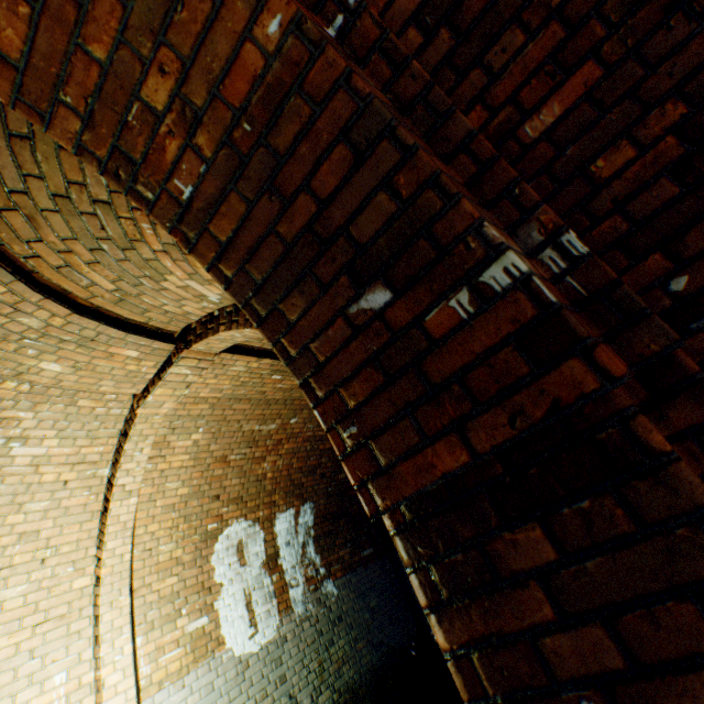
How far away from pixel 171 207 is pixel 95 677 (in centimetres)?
470

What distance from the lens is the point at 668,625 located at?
0.61 m

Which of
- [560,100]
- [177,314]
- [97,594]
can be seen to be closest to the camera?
[560,100]

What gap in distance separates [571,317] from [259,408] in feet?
15.4

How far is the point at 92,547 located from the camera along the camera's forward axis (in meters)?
3.76

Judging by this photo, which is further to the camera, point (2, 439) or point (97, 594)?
point (97, 594)

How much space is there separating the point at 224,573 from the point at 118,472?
2.16m

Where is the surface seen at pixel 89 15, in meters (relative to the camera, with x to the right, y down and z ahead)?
(-0.65, -0.83, 0.87)

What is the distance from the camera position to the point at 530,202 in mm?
1007

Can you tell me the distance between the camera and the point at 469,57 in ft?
4.27

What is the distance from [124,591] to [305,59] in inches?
193

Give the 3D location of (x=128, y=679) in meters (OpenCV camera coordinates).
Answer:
(-2.18, 3.19, 3.43)

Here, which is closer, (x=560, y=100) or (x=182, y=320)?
(x=560, y=100)

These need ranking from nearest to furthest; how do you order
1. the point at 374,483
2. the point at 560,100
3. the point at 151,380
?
the point at 374,483 < the point at 560,100 < the point at 151,380

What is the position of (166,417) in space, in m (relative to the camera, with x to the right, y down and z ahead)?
(-2.14, 0.76, 4.07)

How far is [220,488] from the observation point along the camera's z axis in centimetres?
495

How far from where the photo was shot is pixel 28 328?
7.91 ft

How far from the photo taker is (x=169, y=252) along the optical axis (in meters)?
2.14

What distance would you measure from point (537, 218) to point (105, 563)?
4.82 meters

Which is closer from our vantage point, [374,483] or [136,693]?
[374,483]

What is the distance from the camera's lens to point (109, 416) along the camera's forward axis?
360 centimetres

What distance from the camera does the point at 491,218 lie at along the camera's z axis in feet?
3.32

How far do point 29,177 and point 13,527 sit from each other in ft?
10.7
